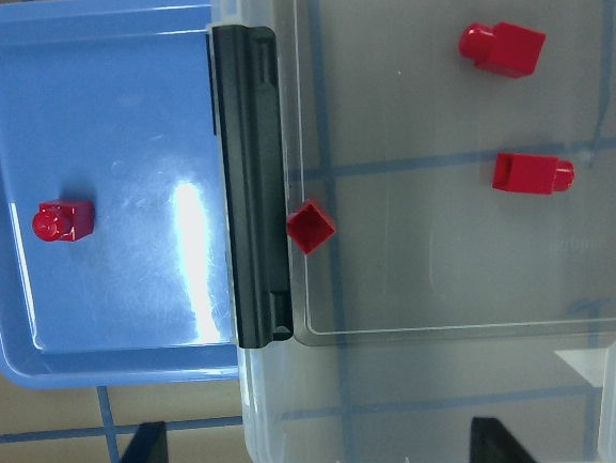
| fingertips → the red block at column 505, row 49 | 34.7 centimeters |
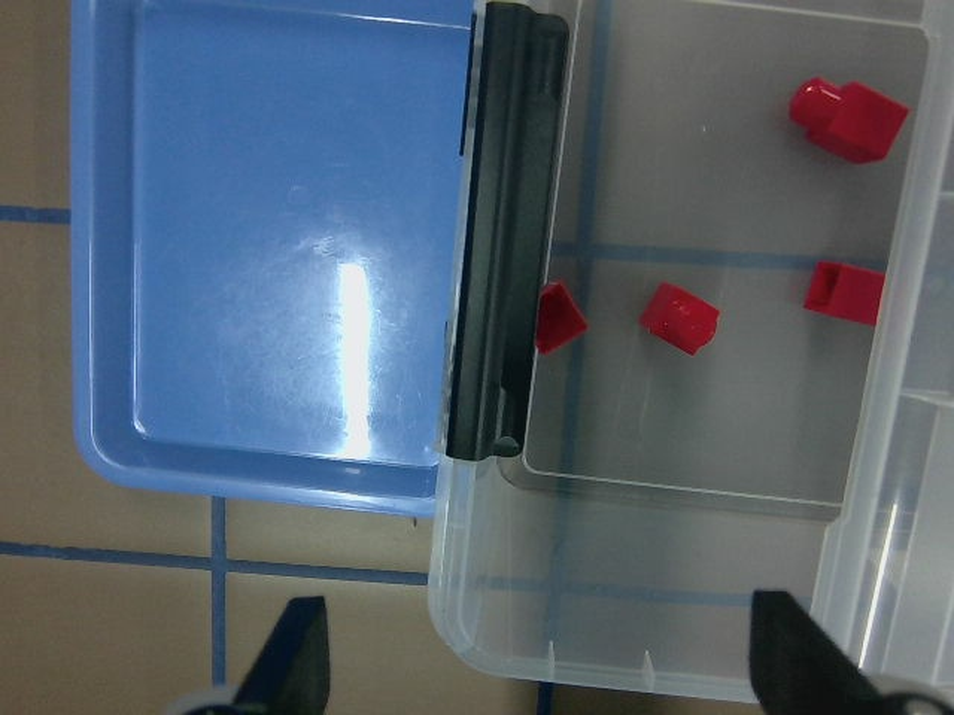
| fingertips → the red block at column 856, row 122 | 36.1 centimeters |
